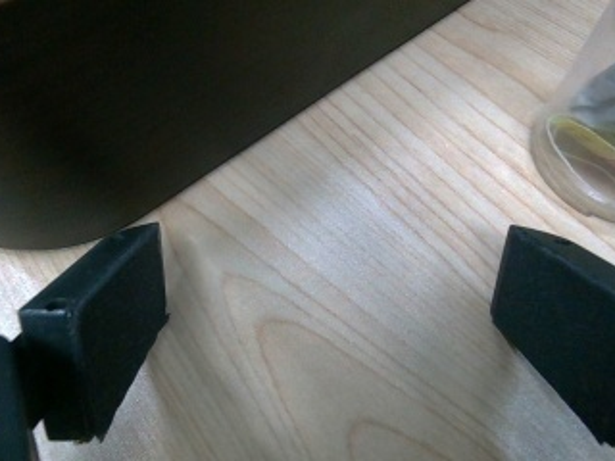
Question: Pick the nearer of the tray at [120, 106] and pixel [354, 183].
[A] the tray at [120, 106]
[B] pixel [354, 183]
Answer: [A] the tray at [120, 106]

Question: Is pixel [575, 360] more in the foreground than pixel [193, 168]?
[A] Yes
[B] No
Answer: [A] Yes

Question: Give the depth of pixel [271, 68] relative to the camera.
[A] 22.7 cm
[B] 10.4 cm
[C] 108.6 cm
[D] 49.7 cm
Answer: [B] 10.4 cm

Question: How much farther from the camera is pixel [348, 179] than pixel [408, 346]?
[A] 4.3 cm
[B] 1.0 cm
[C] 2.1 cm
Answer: [C] 2.1 cm

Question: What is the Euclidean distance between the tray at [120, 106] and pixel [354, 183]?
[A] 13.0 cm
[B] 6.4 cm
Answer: [B] 6.4 cm

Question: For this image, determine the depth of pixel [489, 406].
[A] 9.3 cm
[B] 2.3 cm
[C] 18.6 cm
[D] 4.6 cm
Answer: [A] 9.3 cm

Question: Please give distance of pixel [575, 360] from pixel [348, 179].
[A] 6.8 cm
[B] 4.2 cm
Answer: [A] 6.8 cm

